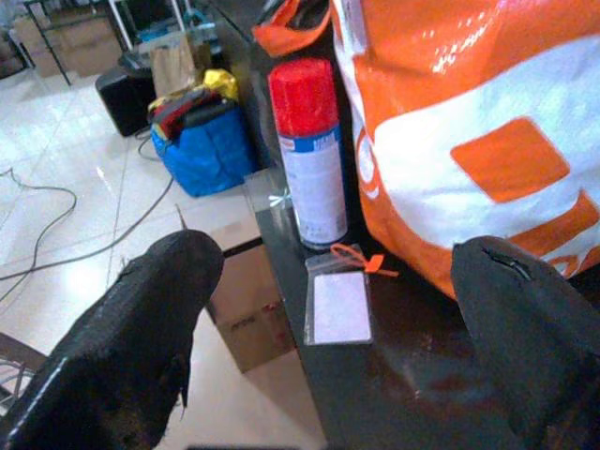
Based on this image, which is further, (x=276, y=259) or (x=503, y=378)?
(x=276, y=259)

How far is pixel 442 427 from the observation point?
28.9cm

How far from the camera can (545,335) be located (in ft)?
0.22

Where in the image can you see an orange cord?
(361, 258)

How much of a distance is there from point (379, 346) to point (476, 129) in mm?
202

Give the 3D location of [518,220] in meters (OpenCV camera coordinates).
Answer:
(0.153, -0.005, 0.269)

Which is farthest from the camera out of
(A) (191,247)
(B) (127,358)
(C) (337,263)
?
(C) (337,263)

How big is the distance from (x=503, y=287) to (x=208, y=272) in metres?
0.07

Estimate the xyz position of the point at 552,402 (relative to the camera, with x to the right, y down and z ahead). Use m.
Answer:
(0.042, 0.029, 0.064)

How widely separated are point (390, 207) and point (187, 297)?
256 millimetres

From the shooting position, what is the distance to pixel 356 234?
0.43 m

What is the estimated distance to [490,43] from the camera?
20.9 centimetres

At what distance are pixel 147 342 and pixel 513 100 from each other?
23.7 cm

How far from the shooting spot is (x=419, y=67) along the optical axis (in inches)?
9.20

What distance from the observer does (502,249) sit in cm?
8.2

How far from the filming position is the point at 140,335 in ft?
0.21

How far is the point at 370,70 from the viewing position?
0.866 feet

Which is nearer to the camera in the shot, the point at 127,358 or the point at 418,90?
the point at 127,358

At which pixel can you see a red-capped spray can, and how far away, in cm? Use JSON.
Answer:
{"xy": [309, 151], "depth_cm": 35.5}
